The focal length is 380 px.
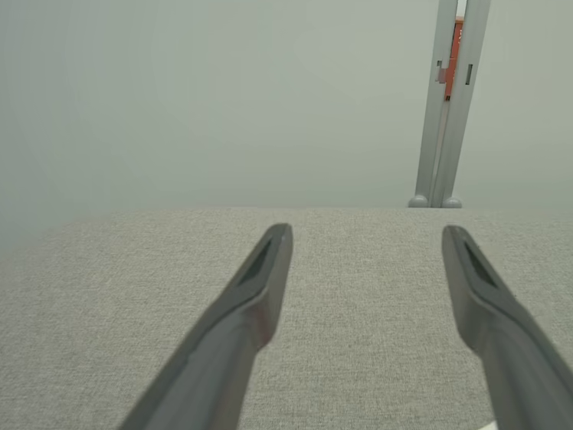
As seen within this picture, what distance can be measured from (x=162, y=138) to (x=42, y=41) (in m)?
0.233

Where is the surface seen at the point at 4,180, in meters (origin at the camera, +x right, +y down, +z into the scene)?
(-0.548, -0.068, 0.823)

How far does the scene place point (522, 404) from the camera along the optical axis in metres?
0.056

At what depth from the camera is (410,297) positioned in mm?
287

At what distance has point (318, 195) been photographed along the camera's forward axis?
29.99 inches

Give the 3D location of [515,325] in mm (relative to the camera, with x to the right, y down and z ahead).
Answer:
(44, 22, 66)

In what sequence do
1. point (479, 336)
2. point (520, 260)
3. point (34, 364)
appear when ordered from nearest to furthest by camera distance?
point (479, 336)
point (34, 364)
point (520, 260)

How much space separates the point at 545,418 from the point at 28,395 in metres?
0.289

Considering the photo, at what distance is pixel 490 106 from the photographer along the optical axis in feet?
2.047

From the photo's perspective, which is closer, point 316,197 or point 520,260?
point 520,260

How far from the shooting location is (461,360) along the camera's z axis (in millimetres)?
232

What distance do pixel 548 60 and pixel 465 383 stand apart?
2.021 ft

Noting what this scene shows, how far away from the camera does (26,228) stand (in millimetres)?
873

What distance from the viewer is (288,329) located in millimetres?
272

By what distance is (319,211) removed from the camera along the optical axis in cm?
43.6

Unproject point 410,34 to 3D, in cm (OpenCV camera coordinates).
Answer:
(20.4, -30.3, 59.7)

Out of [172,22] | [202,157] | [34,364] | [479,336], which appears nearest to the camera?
[479,336]

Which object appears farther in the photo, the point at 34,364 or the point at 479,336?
the point at 34,364

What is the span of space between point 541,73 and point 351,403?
655mm

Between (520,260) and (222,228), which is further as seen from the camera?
(222,228)

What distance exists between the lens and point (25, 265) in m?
0.387

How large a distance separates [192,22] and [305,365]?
59.0 centimetres

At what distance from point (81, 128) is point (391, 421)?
0.747 metres
